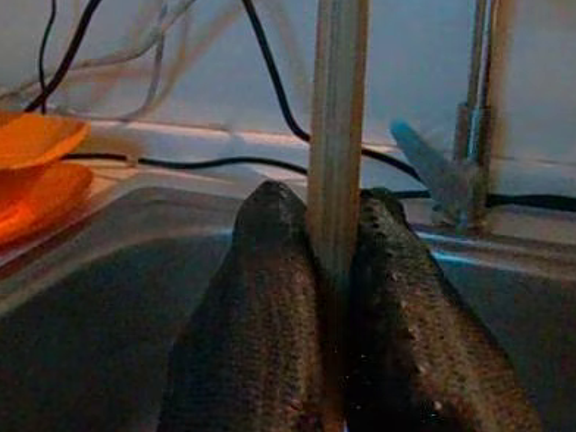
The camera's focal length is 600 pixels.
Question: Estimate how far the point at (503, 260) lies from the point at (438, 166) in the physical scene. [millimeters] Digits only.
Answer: 72

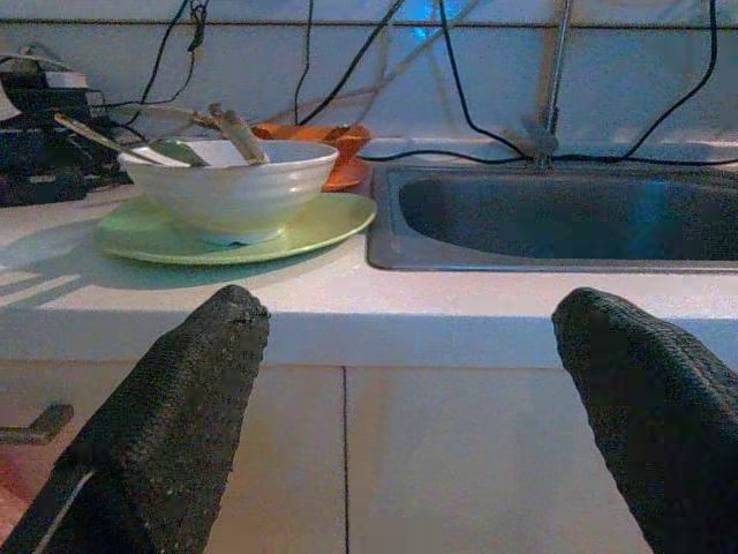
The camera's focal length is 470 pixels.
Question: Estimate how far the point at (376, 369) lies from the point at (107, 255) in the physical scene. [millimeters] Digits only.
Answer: 223

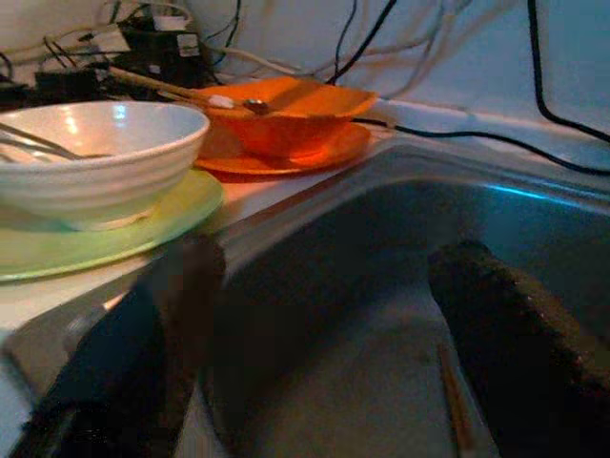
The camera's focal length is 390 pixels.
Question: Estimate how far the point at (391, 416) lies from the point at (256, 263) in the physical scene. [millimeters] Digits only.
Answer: 195

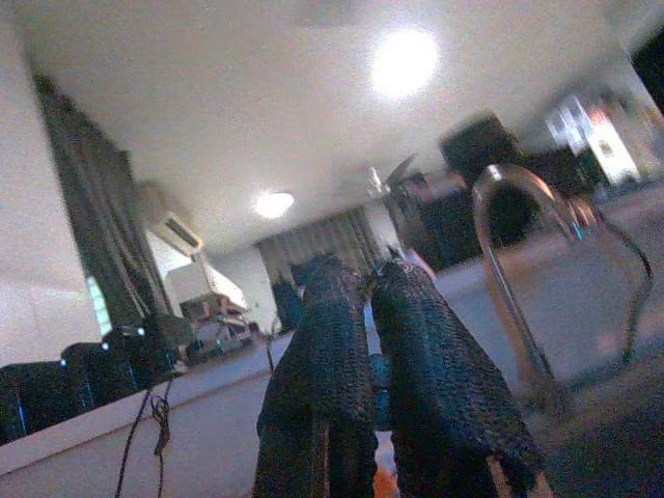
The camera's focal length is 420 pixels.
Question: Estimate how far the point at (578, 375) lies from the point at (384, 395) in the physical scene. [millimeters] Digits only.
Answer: 687

